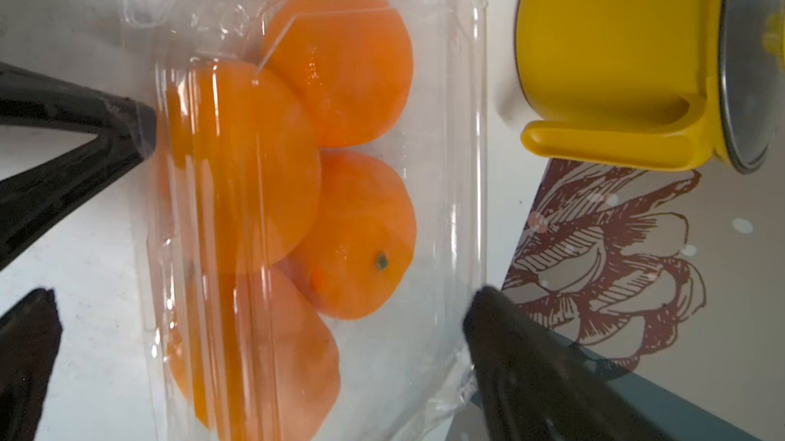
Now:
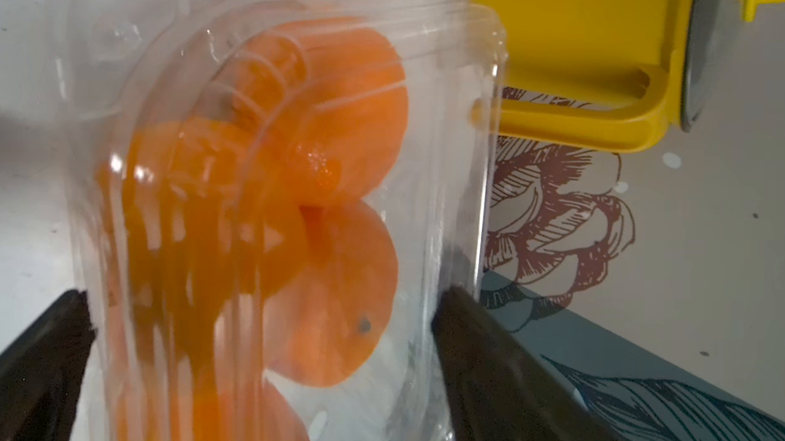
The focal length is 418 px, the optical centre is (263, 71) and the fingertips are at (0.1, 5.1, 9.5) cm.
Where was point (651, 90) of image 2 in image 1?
[691, 112]
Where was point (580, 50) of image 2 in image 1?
[625, 82]
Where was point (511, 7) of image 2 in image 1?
[561, 48]
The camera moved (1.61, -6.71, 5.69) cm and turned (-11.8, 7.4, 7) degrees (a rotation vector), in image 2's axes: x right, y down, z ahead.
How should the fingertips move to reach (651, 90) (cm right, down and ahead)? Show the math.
In image 1: (691, 112)
Lens distortion: small
With the camera's turn undone = (691, 112) rotated by (11.8, -7.4, -7) degrees = (594, -18)
Parallax in y = -18 − 90 = -108 px
Pixels from centre = -18 − 71 = -89 px
Depth = (focal length × move down − pixels from centre × move ahead) / parallax = (418 × (-6.71) − (-89) × 5.69) / (-108) = (-2804.78 − (-506.41)) / (-108) = -2298.37 / (-108) = 21.3 cm
Right of the camera = (x − centre x) × depth / focal length = (651 − 263) × 21.3 / 418 = 19.8 cm
Down from the camera = (y − centre y) × depth / focal length = (90 − 71) × 21.3 / 418 = 1.0 cm
Offset = (right, down, depth) − fingertips = (19.8, 1.0, 21.3) − (0.1, 5.1, 9.5) = (19.7, -4.1, 11.8) cm
Would the fingertips close on that exact spot? no
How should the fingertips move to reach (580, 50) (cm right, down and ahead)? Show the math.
In image 1: (625, 82)
Lens distortion: small
With the camera's turn undone = (625, 82) rotated by (11.8, -7.4, -7) degrees = (541, -40)
Parallax in y = -40 − 50 = -90 px
Pixels from centre = -40 − 71 = -111 px
Depth = (focal length × move down − pixels from centre × move ahead) / parallax = (418 × (-6.71) − (-111) × 5.69) / (-90) = (-2804.78 − (-631.59)) / (-90) = -2173.19 / (-90) = 24.1 cm
Right of the camera = (x − centre x) × depth / focal length = (580 − 263) × 24.1 / 418 = 18.3 cm
Down from the camera = (y − centre y) × depth / focal length = (50 − 71) × 24.1 / 418 = -1.2 cm
Offset = (right, down, depth) − fingertips = (18.3, -1.2, 24.1) − (0.1, 5.1, 9.5) = (18.2, -6.3, 14.6) cm
Would the fingertips close on that exact spot? no
